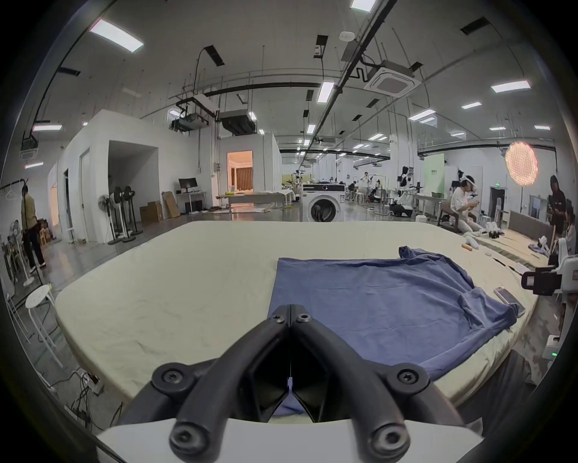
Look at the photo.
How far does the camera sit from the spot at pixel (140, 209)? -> 4.14 metres
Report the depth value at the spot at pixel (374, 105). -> 6.50 metres
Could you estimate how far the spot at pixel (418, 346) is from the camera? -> 0.20 metres
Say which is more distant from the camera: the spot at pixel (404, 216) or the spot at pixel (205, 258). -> The spot at pixel (404, 216)
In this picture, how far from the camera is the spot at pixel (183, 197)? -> 5.35 metres
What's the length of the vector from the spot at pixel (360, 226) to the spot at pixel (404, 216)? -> 4.63 metres
